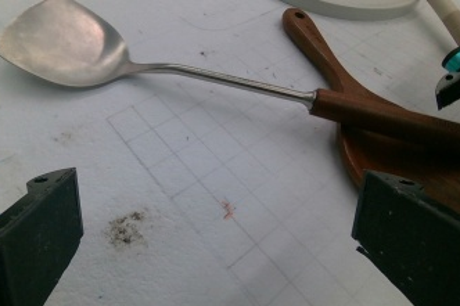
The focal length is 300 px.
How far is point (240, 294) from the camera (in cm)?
14.3
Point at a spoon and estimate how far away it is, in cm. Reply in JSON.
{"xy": [58, 42], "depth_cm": 21.7}
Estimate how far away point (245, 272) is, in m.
0.149
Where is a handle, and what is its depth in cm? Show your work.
Pixel: (414, 128)
Opposite edges: (394, 136), (402, 108)
Size in the image = √((402 - 394)² + (136 - 108)²) = 29 px
Actual size ≈ 1.7 cm
Depth = focal length · actual size / size in the image = 300 · 1.7 / 29 = 17.6 cm
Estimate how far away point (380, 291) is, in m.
0.149
